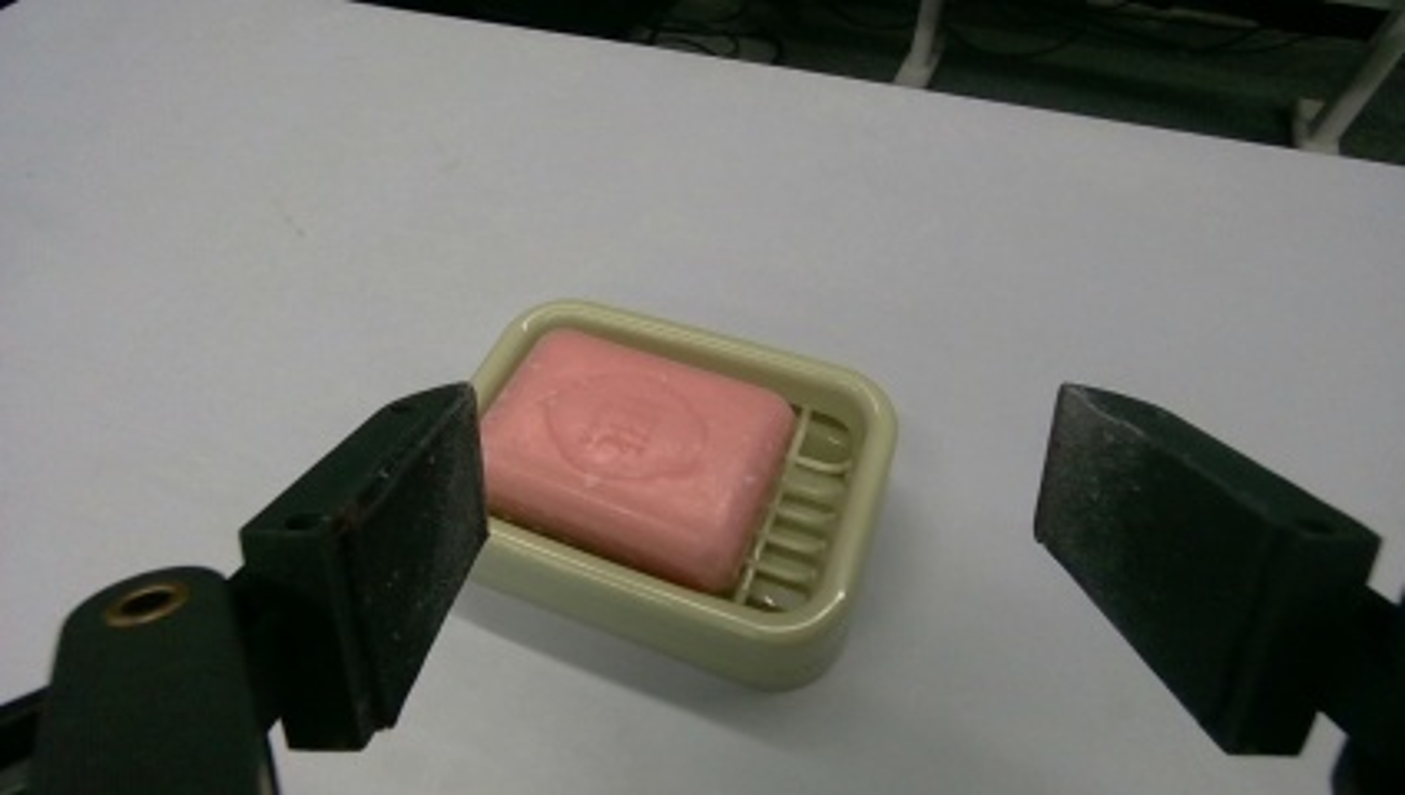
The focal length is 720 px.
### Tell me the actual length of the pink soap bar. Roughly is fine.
about 8cm

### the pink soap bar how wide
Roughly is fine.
about 5cm

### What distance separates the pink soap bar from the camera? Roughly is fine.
about 18cm

